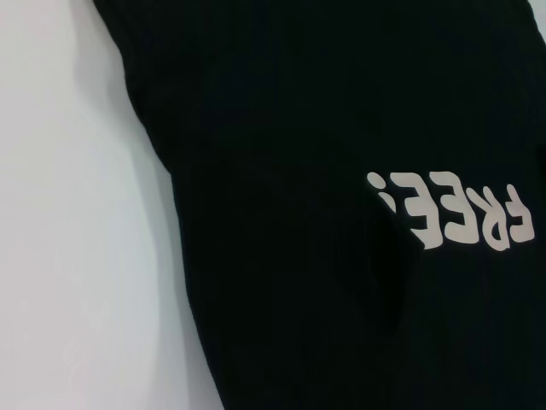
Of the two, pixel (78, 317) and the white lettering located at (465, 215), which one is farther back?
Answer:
The white lettering located at (465, 215)
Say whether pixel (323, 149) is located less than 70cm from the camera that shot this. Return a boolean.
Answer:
True
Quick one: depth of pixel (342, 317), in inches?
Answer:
10.6in
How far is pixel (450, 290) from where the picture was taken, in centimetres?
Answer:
32.5cm
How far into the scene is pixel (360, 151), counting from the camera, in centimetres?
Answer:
32.9cm
